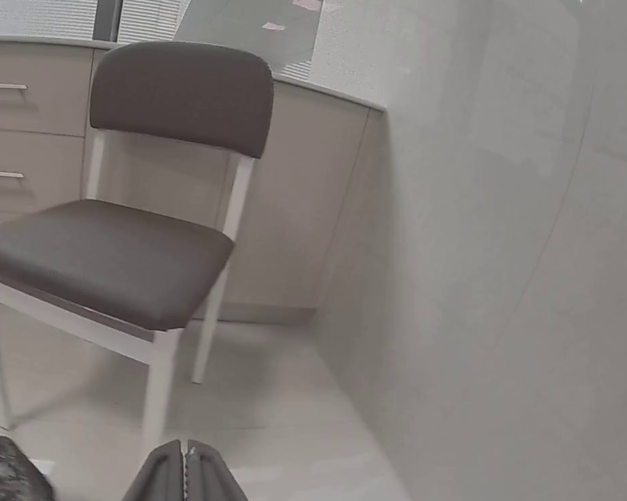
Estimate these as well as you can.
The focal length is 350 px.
Q1. If I'm looking through this camera, how far away is the point at (423, 325) (inches)?
A1. 33.0 inches

Q2. If I'm looking through this camera, how far away is the point at (152, 440) (inches)?
A2. 17.7 inches

Q3. If I'm looking through this camera, how far away is the point at (464, 310) (inches)?
A3. 29.5 inches

Q4. If I'm looking through this camera, how far away is the point at (346, 163) (inches)?
A4. 41.5 inches

Q5. If I'm looking through this camera, how far away is the point at (6, 86) (inches)?
A5. 21.9 inches

